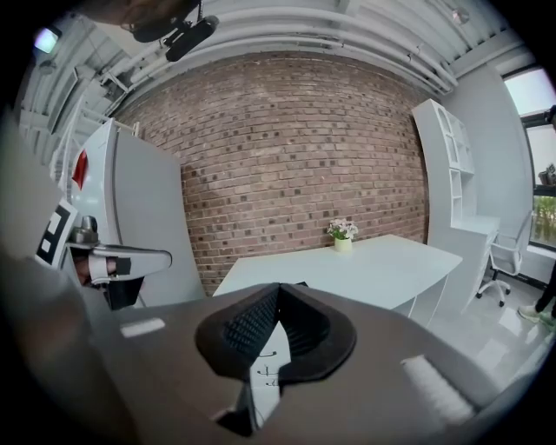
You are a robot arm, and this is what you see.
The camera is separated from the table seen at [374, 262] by 22 in.
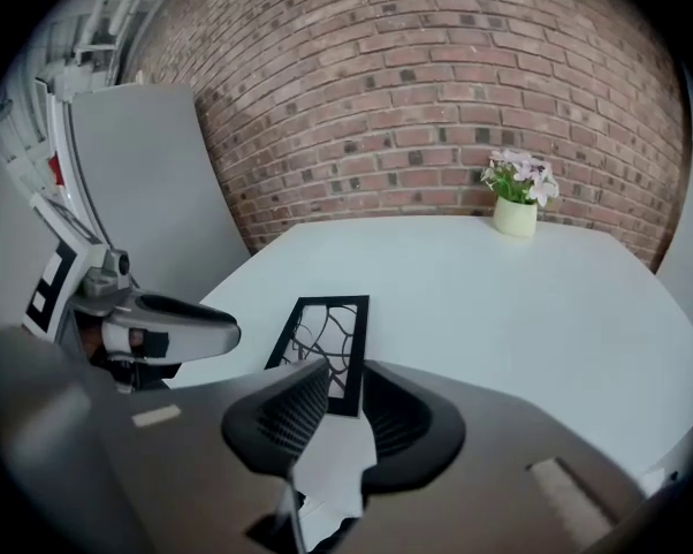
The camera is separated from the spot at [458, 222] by 16 in.
